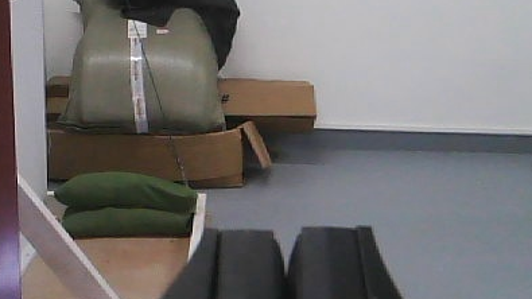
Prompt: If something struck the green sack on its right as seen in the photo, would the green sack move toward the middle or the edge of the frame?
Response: the edge

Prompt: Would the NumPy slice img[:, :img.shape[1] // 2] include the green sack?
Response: yes

